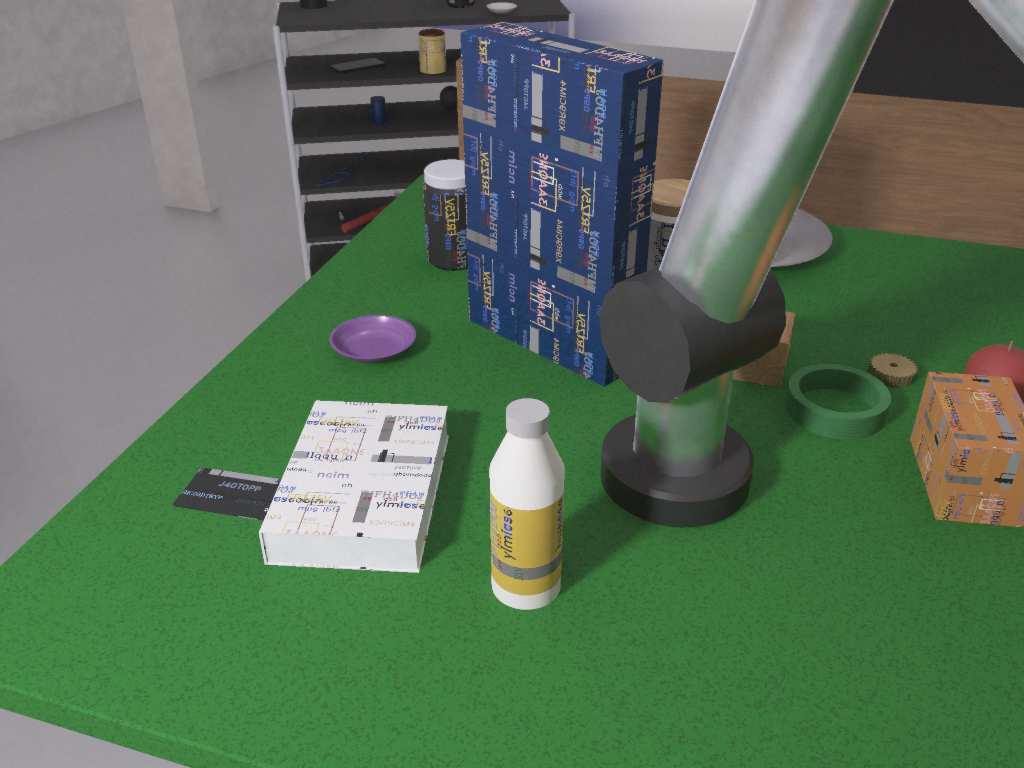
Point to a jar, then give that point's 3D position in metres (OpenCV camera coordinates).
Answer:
(445, 214), at (-0.079, -0.201, 1.174)

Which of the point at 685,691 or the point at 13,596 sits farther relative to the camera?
the point at 13,596

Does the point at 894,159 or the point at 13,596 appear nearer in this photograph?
the point at 13,596

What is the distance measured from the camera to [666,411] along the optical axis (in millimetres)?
797

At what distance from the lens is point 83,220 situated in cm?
347.9

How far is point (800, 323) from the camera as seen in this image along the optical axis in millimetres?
1110

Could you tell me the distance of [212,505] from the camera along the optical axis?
850 mm

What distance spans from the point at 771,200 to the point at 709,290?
85mm

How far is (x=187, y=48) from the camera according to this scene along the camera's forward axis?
10.647 ft

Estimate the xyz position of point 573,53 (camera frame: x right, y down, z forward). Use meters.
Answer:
(0.055, -0.294, 0.879)

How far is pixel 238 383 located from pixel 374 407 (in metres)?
0.183

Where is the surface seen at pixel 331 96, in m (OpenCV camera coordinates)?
(-0.849, -1.352, 4.653)

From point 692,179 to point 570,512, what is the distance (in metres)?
0.302

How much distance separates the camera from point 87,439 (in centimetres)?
240.3

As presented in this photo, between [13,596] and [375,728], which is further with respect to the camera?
[13,596]

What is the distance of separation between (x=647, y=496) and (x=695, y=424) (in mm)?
72

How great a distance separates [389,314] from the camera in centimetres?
113.0

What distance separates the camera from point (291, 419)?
37.71 inches
